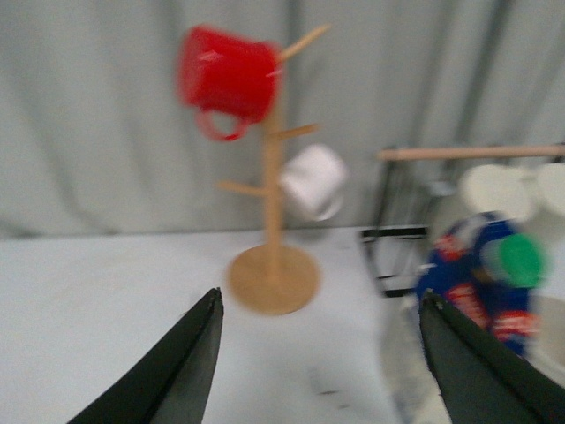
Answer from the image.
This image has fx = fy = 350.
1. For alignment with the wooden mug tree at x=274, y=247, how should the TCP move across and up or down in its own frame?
left 1.9 cm, down 18.4 cm
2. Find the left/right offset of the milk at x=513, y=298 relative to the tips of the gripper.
right 13.8 cm
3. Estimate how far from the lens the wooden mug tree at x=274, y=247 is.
roughly 44.1 cm
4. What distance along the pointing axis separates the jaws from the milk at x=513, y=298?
roughly 8.9 cm
